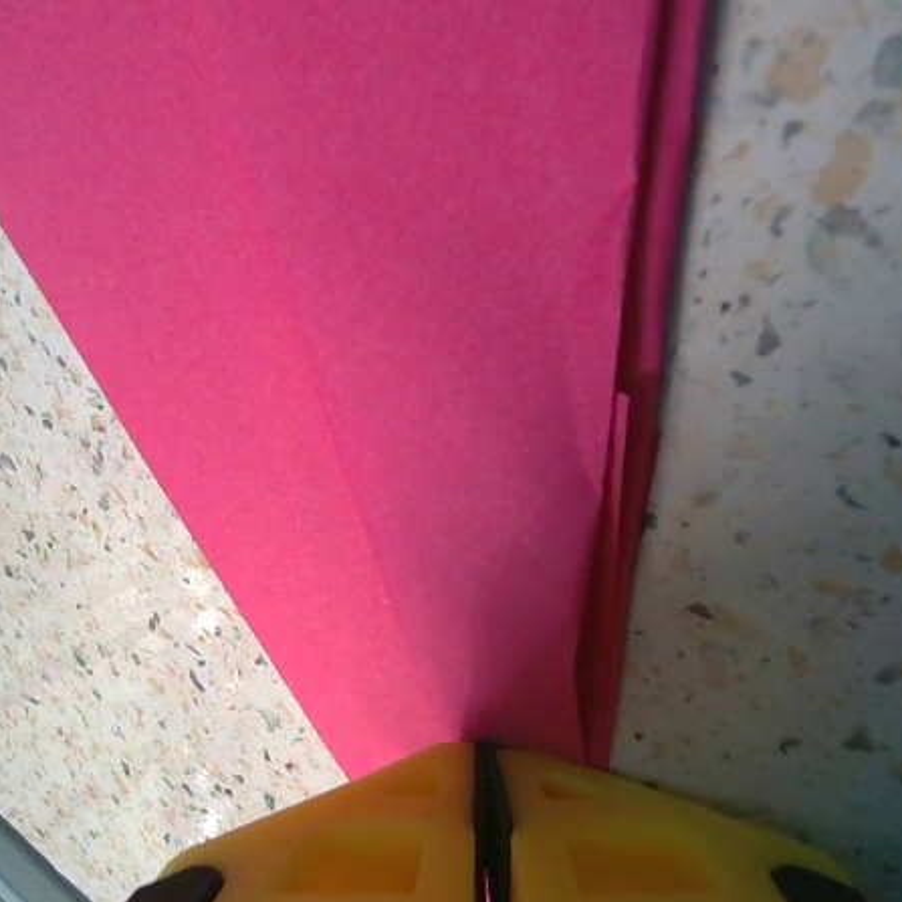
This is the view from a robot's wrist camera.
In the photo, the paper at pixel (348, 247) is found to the left of the gripper.
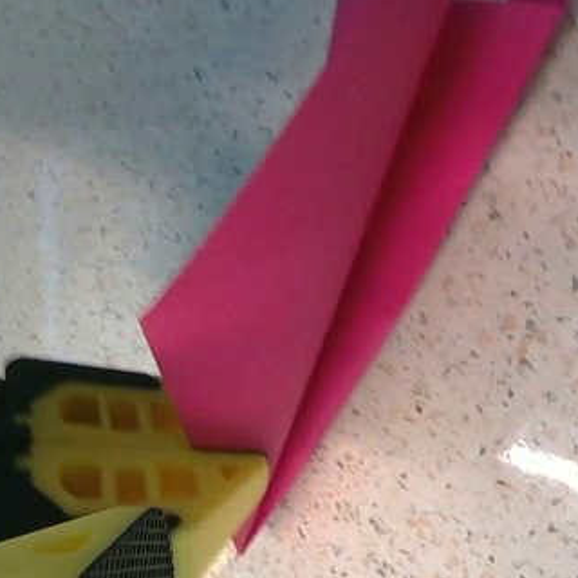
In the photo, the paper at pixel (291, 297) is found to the left of the gripper.
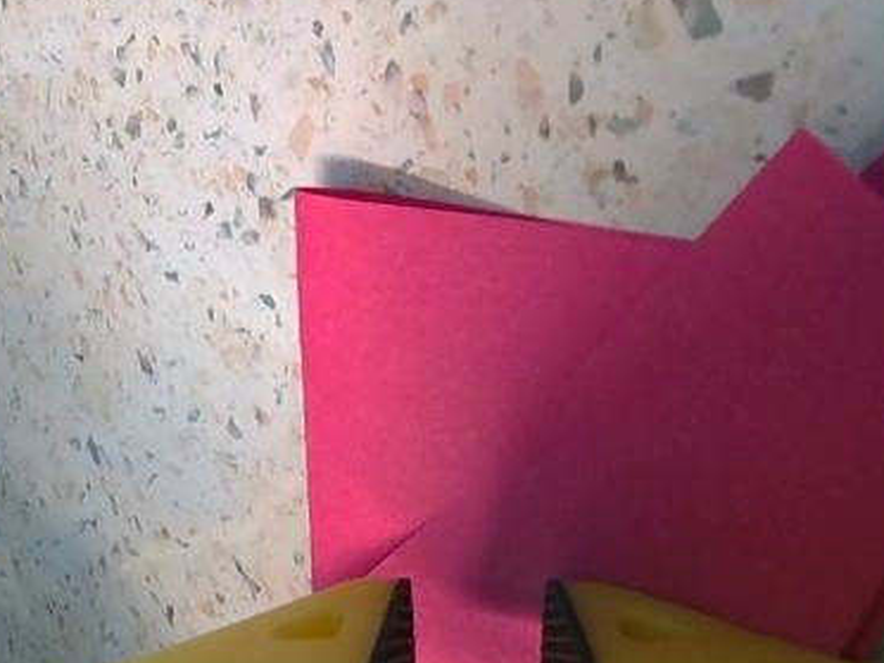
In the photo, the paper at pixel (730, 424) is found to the right of the gripper.
